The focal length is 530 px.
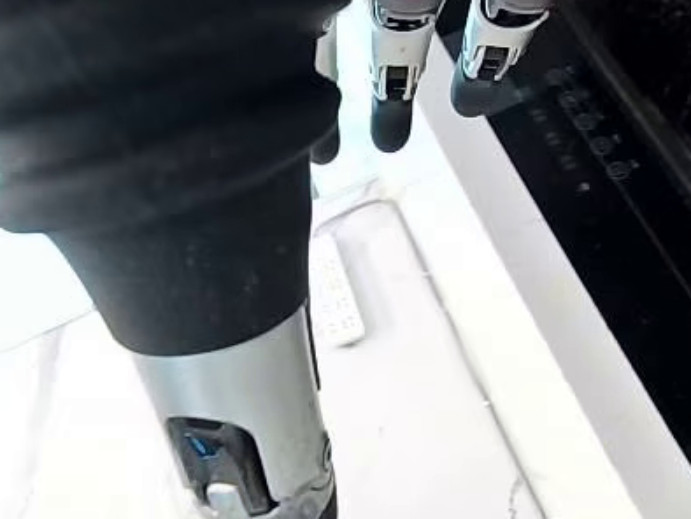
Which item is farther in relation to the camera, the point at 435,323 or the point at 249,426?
the point at 435,323

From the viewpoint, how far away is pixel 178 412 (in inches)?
2.53

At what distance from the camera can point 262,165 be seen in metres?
0.058

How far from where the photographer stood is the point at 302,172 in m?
0.065

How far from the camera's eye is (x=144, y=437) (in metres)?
0.656

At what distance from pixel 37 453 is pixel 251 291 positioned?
78.5 centimetres

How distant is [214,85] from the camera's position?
52 millimetres

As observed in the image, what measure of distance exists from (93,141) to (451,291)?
47.6cm

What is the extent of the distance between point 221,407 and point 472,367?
490mm

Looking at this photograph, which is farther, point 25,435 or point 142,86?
point 25,435

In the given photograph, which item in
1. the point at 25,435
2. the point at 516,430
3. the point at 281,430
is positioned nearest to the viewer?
the point at 281,430

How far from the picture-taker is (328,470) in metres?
0.076

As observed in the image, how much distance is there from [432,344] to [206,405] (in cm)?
51.7

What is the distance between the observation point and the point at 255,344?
6.7cm

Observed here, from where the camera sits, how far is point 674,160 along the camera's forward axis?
49.5 centimetres

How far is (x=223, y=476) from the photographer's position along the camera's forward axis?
6.3cm

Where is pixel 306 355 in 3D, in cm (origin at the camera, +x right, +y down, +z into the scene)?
(-0.6, 1.4, 7.8)

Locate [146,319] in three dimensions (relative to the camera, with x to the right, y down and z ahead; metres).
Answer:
(-0.023, 0.007, 0.061)

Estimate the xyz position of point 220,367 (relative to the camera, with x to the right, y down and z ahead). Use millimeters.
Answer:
(-16, 14, 65)

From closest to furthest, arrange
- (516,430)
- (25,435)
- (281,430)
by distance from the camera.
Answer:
(281,430)
(516,430)
(25,435)

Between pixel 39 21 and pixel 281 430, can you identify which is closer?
pixel 39 21

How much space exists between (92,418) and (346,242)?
0.421 meters
